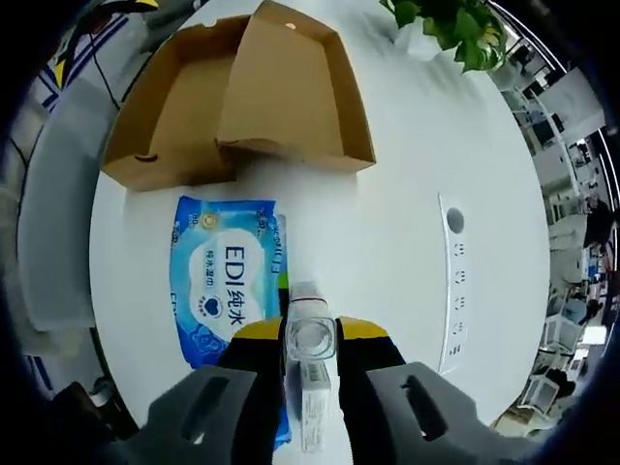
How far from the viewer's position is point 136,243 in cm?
20.0

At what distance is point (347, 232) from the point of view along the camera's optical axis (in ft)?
0.770

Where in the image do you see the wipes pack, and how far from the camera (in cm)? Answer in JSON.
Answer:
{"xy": [230, 281], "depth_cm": 17.3}

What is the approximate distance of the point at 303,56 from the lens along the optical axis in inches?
8.92

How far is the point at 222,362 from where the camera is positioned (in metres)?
0.061

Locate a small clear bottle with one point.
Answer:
[310,335]

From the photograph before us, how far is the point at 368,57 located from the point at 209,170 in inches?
15.18

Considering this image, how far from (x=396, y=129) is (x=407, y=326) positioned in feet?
0.940

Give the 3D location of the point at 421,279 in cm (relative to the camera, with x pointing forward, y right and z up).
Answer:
(23.7, 14.7, -6.7)

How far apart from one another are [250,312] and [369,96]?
34.8 cm

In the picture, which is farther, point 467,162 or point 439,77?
point 439,77

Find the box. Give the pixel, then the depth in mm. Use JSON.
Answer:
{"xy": [242, 97], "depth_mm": 159}

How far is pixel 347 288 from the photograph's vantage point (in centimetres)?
22.5

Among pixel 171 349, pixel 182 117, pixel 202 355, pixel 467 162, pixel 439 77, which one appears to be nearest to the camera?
pixel 202 355

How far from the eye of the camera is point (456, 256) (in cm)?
24.9

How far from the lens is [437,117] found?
290 millimetres

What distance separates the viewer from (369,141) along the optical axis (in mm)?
206

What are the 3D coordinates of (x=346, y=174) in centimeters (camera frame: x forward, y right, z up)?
(24.6, 4.4, 6.7)

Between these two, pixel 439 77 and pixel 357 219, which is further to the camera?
pixel 439 77

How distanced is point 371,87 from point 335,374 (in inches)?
17.22
